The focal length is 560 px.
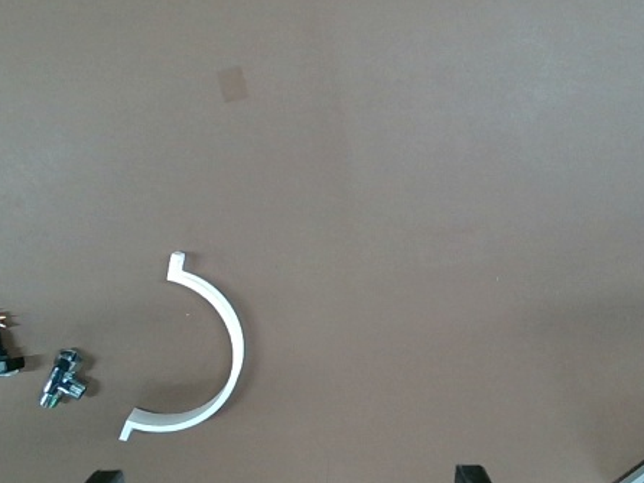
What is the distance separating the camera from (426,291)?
0.550 meters

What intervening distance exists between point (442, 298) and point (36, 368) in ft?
1.350

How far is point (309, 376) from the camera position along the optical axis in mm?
558

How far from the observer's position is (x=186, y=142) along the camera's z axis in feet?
1.756

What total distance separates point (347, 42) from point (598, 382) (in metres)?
0.419

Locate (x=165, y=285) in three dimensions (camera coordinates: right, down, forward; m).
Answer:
(-0.153, 0.044, 0.548)

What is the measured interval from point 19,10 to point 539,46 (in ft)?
1.580

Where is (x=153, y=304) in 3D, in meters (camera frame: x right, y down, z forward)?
(-0.166, 0.062, 0.550)

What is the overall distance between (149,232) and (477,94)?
0.339m

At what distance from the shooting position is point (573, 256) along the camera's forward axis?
1.795 feet

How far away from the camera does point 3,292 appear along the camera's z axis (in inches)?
21.58

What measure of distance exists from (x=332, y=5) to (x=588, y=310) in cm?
38.5

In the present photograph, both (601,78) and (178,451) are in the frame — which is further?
(178,451)

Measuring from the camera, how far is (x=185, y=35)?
526 millimetres

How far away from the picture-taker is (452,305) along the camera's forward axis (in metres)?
0.552

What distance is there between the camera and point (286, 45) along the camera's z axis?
1.729 feet

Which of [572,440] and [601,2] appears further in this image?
[572,440]

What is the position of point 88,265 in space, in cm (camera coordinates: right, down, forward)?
(-22.7, 2.4, 54.6)

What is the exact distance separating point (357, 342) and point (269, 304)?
0.095 m

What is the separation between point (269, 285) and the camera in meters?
0.549
